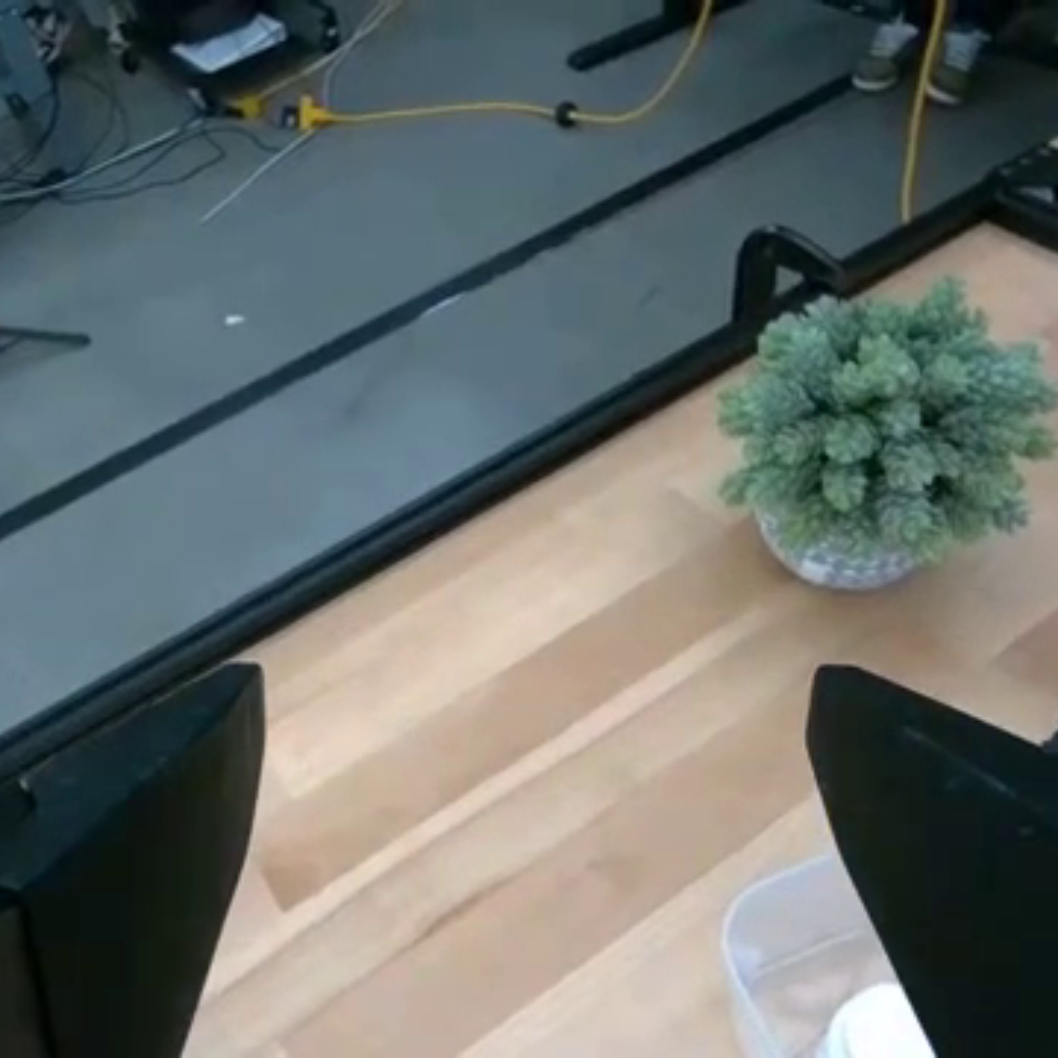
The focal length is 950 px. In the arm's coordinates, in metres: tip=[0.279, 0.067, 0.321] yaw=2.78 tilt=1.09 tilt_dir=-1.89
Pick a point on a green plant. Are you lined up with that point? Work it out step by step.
Green plant: pixel (889, 409)
Where the gripper would land if lowered vertically: below the picture
Gap right in the picture ≈ 0.180 m
Gap up in the picture ≈ 0.264 m
Picture right, in the arm's axes = (cos(yaw), sin(yaw)) = (cos(2.78), sin(2.78)) = (-0.935, 0.354)
Picture up, in the arm's axes = (-sin(yaw), cos(yaw)) = (-0.354, -0.935)
Move = gap right · picture right + gap up · picture up = 0.180 · (-0.935, 0.354) + 0.264 · (-0.354, -0.935) = (-0.262, -0.183) m
Goal = tip + move = (0.279, 0.067) + (-0.262, -0.183) = (0.017, -0.116) m
Distance to move = √((-0.262)² + (-0.183)²) = 0.320 m
Lined up (within 0.02 m)? 0.320 ≥ 0.02, so no
